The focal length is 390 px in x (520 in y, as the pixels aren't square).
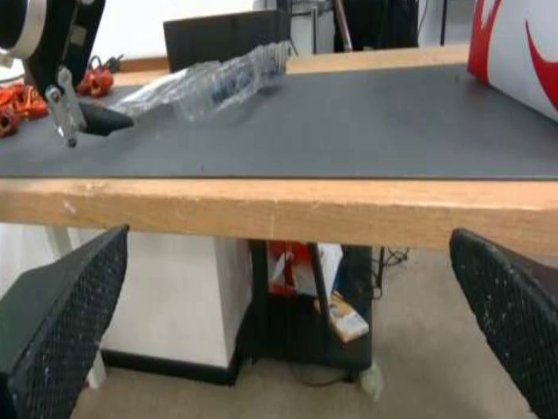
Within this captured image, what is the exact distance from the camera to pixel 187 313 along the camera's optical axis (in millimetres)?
1175

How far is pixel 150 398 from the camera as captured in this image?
1184 mm

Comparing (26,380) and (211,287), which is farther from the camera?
(211,287)

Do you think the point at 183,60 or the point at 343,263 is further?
the point at 343,263

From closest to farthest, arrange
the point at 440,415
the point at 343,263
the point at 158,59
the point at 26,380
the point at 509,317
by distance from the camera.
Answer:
the point at 26,380, the point at 509,317, the point at 158,59, the point at 440,415, the point at 343,263

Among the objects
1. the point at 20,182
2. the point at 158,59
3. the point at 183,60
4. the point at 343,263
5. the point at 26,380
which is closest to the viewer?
the point at 26,380

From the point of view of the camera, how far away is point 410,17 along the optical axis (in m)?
1.643

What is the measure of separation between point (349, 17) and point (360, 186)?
2633 millimetres

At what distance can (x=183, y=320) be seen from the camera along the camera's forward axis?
1186mm

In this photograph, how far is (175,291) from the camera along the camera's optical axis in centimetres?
116.2

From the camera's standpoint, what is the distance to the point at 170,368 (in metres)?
1.236

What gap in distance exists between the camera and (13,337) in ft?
0.235

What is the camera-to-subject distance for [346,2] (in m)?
2.644

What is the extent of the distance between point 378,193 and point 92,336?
176 mm

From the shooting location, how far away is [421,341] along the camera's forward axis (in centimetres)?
132.1

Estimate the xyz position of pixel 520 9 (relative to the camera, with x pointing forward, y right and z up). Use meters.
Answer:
(0.334, 0.200, 0.125)

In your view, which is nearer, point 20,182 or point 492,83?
point 20,182

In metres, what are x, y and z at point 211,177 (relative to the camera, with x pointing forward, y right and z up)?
(0.275, -0.049, 0.017)

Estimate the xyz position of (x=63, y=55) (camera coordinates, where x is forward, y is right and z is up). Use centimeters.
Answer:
(30.6, -17.6, 9.4)

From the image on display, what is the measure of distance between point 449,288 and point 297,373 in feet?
2.351

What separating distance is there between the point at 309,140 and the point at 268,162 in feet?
0.171

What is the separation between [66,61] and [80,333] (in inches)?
11.20

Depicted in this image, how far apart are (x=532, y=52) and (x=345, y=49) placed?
2444mm
